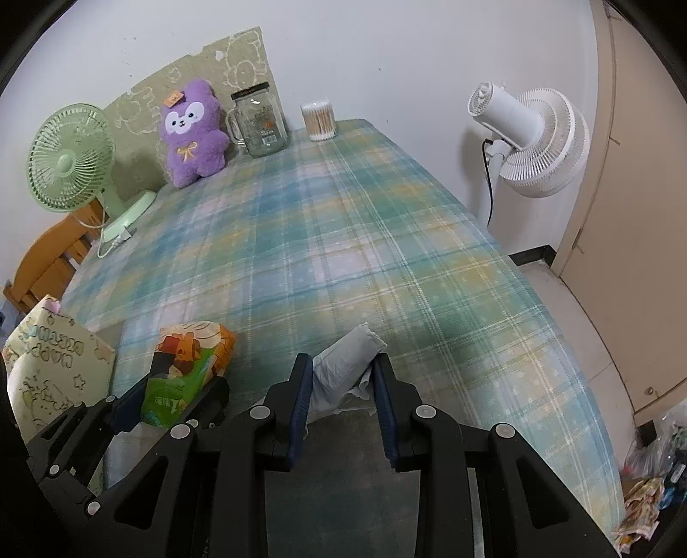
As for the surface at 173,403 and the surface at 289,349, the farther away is the surface at 289,349.
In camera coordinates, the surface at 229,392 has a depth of 144 millimetres.
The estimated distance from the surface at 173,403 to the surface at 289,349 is 81 millimetres.
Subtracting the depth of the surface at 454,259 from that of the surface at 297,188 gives 117 millimetres.
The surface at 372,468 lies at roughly 112 millimetres from the camera.
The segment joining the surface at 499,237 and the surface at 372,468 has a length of 1018 millimetres.
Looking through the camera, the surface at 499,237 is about 876 millimetres away.
